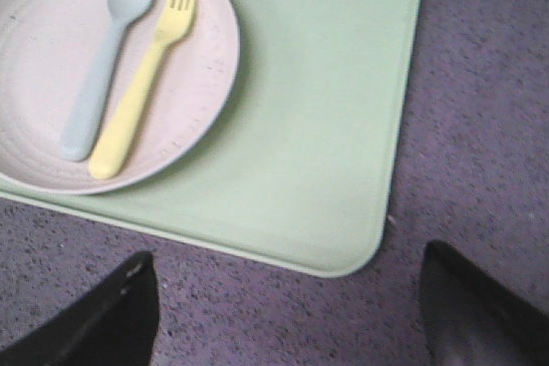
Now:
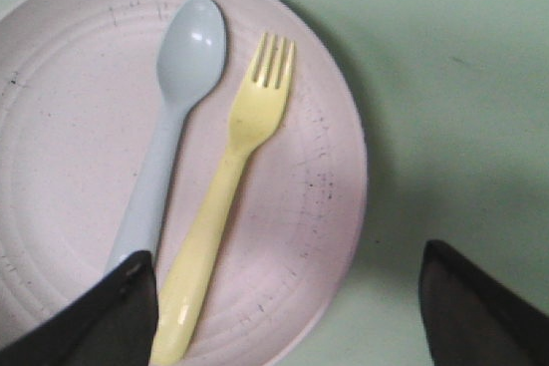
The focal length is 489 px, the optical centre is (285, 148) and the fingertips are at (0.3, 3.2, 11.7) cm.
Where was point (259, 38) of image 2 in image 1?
out of view
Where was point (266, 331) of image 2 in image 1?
[178, 156]
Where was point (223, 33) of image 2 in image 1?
out of view
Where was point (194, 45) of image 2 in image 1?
out of view
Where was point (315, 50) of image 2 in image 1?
out of view
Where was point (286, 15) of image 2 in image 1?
out of view
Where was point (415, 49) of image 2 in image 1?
out of view
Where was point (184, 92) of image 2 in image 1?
[125, 14]
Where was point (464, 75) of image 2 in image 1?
[311, 2]
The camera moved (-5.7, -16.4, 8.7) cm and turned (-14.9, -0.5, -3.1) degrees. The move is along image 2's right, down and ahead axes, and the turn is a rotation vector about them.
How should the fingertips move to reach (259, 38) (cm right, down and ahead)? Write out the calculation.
Match in image 1: out of view, so can't triangulate
Depth ≈ 23.5 cm
Right of the camera = (x - centre x) · depth / focal length = (259 - 285) · 23.5 / 489 = -1.2 cm
Down from the camera = (y - centre y) · depth / focal length = (38 - 148) · 23.5 / 489 = -5.3 cm
From the fingertips = (right, down, depth) - fingertips = (-1.2, -5.3, 23.5) - (0.3, 3.2, 11.7) = (-1.5, -8.5, 11.8) cm
Between the fingers? no
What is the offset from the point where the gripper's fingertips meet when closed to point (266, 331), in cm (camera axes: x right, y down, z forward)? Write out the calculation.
Match in image 1: (178, 156)
Lens distortion: small
With the camera's turn undone = (178, 156) rotated by (14.9, 0.5, 3.1) degrees = (182, 21)
Parallax in y = 21 - 331 = -310 px
Pixels from centre = 21 - 148 = -127 px
Depth = (focal length · move down - pixels from centre · move ahead) / parallax = (489 · (-16.4) - (-127) · 8.7) / (-310) = (-8019.6 - (-1104.9)) / (-310) = -6914.7 / (-310) = 22.3 cm
Right of the camera = (x - centre x) · depth / focal length = (266 - 285) · 22.3 / 489 = -0.9 cm
Down from the camera = (y - centre y) · depth / focal length = (331 - 148) · 22.3 / 489 = 8.3 cm
From the fingertips = (right, down, depth) - fingertips = (-0.9, 8.3, 22.3) - (0.3, 3.2, 11.7) = (-1.2, 5.1, 10.6) cm
Between the fingers? no
